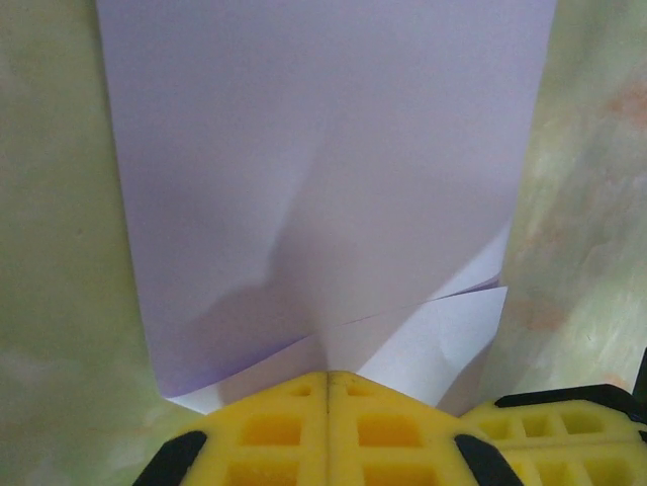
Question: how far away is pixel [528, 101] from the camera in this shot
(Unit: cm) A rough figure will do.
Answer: 12

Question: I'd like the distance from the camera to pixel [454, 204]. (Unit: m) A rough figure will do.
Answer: 0.11

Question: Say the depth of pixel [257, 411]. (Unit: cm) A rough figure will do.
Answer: 7

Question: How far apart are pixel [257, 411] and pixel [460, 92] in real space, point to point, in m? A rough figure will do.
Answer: 0.09

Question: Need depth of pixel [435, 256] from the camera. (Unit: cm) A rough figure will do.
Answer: 11

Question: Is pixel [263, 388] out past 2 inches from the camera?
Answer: yes

